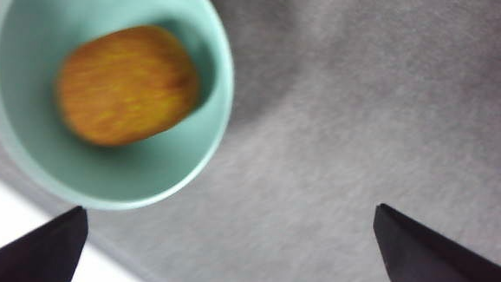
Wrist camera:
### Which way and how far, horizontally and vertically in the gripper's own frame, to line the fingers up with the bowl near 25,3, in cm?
The gripper should go 9.9 cm to the left and 5.8 cm up.

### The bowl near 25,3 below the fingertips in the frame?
No.

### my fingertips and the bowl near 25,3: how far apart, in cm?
Distance is 14.7 cm.

